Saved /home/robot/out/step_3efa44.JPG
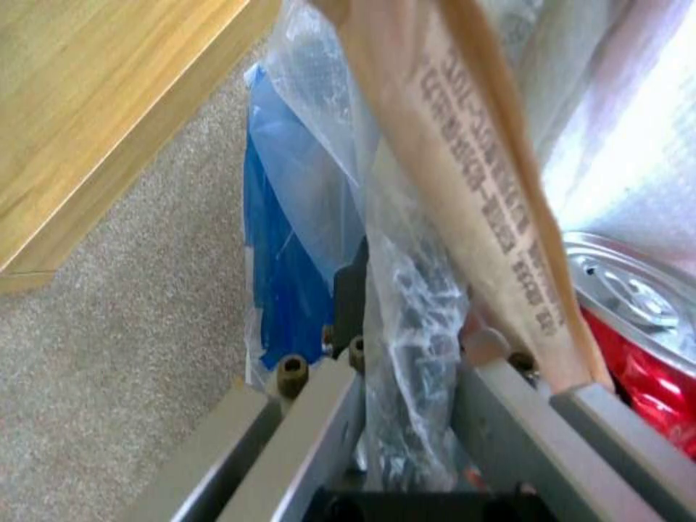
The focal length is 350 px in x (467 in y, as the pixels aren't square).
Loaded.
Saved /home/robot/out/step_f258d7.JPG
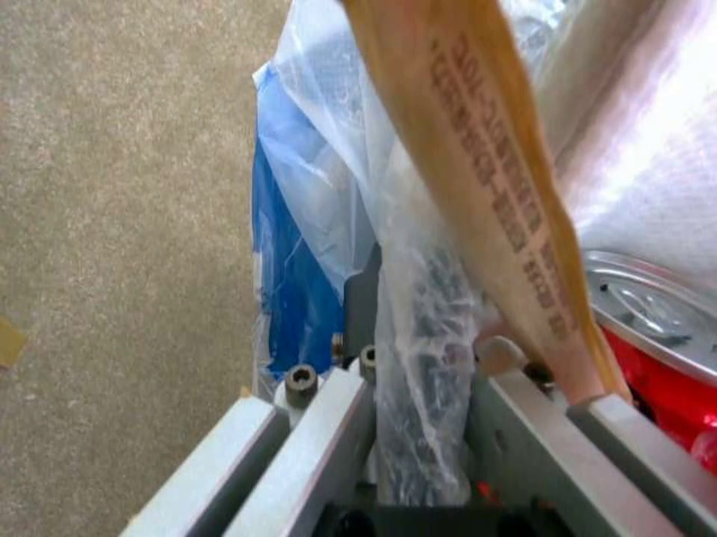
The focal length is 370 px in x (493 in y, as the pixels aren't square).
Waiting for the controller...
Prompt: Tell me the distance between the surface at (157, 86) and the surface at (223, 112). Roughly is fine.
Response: 9 centimetres

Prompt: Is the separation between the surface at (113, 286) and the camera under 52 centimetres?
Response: Yes

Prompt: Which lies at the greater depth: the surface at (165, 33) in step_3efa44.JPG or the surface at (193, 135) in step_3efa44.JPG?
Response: The surface at (193, 135) in step_3efa44.JPG

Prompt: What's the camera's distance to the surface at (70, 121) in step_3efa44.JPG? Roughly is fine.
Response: 25 centimetres

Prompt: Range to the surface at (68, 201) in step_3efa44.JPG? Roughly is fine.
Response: 26 centimetres

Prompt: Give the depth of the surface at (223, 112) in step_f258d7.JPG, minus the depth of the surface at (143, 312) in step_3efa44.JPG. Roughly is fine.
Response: 18 centimetres

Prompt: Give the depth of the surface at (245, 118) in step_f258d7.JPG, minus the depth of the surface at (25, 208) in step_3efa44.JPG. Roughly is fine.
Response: 29 centimetres

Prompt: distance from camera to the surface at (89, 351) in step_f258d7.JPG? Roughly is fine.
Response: 37 centimetres

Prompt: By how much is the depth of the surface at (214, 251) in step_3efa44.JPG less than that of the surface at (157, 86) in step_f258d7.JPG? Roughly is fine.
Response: 13 centimetres

